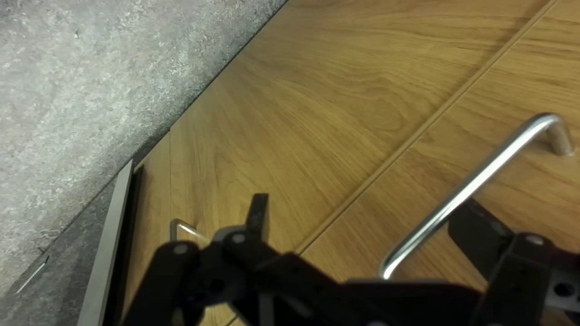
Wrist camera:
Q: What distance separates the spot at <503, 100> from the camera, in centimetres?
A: 20 cm
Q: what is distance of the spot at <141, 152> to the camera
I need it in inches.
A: 33 in
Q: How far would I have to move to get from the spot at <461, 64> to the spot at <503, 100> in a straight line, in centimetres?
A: 5 cm
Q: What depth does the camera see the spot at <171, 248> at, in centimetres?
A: 11 cm
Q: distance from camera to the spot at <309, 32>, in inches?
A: 20 in
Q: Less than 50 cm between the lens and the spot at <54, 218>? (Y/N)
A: N
